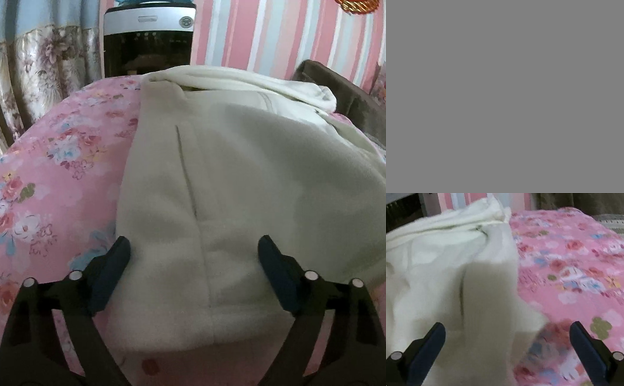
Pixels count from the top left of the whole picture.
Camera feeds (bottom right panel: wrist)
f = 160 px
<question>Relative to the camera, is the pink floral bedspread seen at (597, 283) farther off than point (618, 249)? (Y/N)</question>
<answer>N.</answer>
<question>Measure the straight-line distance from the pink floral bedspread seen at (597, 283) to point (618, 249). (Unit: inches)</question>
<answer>Approximately 5.9 inches.</answer>
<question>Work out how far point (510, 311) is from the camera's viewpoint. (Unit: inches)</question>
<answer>Approximately 6.2 inches.</answer>
